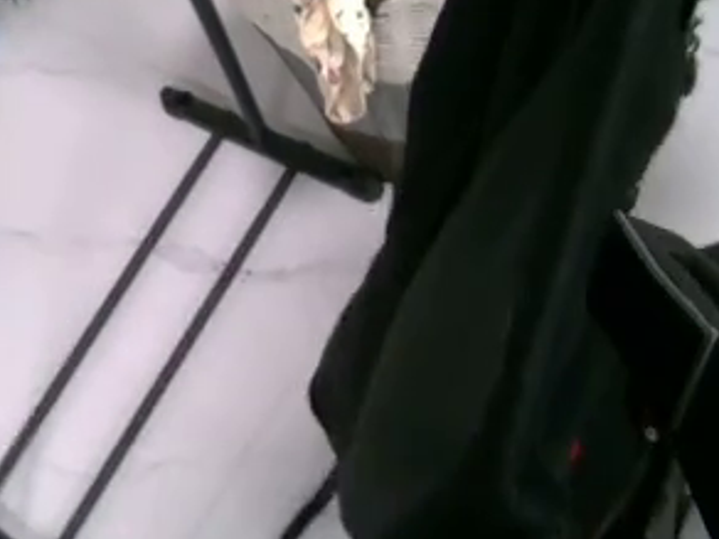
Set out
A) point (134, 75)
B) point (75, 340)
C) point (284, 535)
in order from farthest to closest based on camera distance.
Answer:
point (134, 75) > point (75, 340) > point (284, 535)

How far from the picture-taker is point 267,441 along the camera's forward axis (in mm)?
1081

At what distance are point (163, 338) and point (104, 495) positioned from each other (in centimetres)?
23.7

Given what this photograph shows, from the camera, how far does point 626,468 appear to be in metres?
0.773

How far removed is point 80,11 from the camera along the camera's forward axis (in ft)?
4.612

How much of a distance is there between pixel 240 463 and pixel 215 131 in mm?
520

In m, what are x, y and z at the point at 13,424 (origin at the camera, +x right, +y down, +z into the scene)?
(-0.514, 0.233, 1.128)

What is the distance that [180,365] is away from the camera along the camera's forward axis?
113.1cm

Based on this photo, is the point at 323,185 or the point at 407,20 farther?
the point at 323,185

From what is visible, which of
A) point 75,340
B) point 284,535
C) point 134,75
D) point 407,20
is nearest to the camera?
point 407,20

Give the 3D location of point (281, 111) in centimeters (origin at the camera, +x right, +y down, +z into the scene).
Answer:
(-12.6, -25.0, 126.9)

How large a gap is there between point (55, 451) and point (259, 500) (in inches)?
12.23

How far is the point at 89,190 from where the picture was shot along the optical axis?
1262 millimetres

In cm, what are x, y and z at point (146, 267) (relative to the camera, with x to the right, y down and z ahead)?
(-32.7, -0.3, 119.6)

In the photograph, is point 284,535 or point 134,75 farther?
point 134,75

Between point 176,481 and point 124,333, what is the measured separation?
23.6 cm

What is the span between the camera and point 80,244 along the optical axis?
122.8 centimetres

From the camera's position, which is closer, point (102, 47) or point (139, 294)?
point (139, 294)

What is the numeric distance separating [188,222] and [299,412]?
1.142 feet

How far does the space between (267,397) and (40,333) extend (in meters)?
0.377

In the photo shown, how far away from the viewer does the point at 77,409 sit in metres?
1.123

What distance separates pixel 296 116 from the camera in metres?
1.264

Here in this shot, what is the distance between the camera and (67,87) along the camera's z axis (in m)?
1.345
